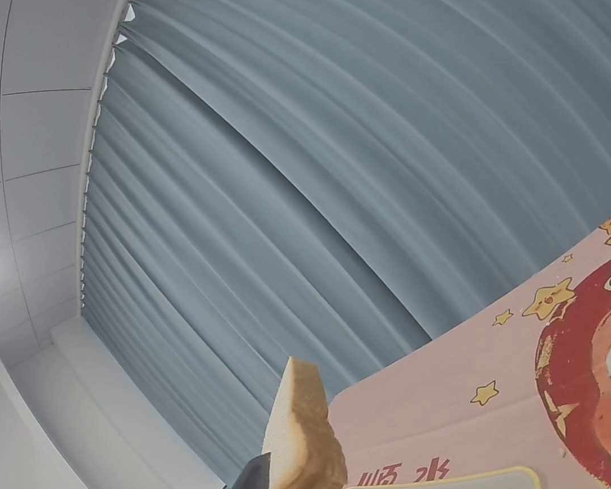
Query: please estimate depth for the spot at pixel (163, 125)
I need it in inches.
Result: 55.7 in
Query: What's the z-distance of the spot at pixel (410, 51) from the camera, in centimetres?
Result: 83.7 cm
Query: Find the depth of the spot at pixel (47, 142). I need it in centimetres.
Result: 153.5 cm
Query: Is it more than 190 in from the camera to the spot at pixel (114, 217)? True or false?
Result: false
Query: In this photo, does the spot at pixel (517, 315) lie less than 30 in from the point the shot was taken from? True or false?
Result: true
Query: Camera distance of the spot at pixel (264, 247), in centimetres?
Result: 130.2 cm
